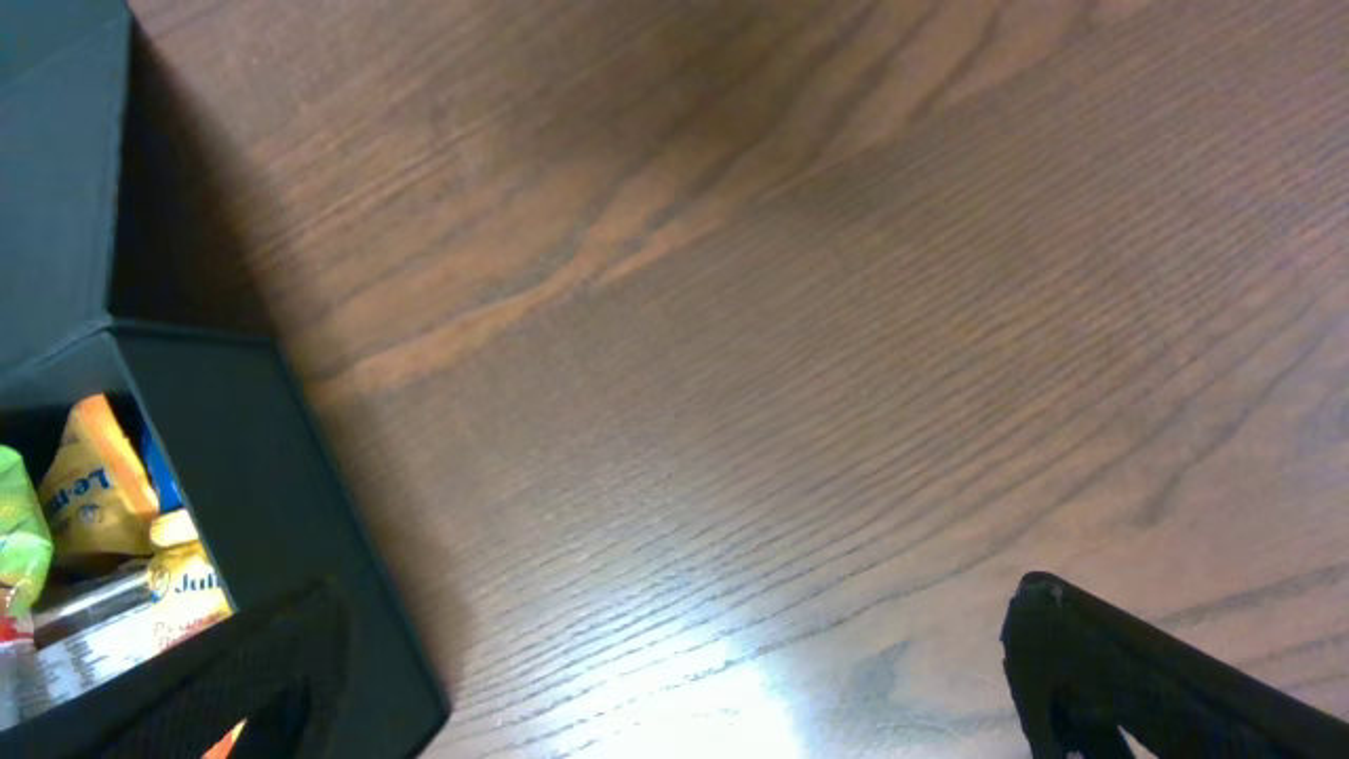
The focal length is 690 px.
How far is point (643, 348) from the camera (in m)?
0.28
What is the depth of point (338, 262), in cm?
29.7
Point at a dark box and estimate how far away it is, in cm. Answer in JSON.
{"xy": [203, 380], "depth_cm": 24.7}
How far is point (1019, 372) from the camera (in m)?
0.27
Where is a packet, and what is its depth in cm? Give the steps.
Pixel: (95, 492)
Endpoints: (77, 406), (114, 564)
Apparent size = √((114 − 77)² + (564 − 406)²) = 162 px
Physical size ≈ 6.2 cm
Depth = focal length × physical size / apparent size = 690 × 6.2 / 162 = 26.4 cm
